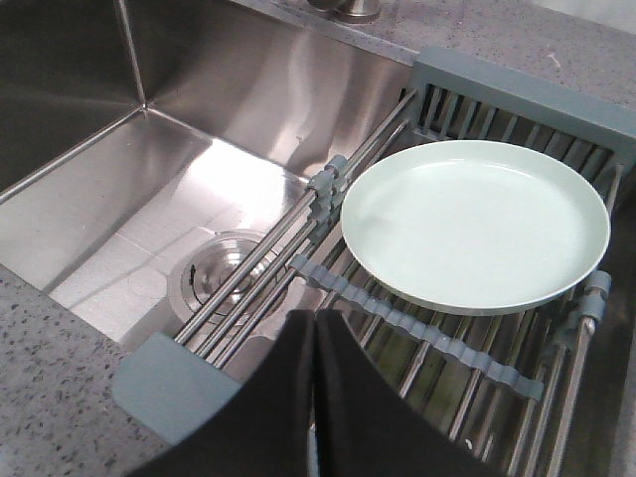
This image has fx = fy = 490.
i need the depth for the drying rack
roughly 38.3 centimetres
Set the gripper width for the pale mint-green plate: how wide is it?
roughly 16.6 centimetres
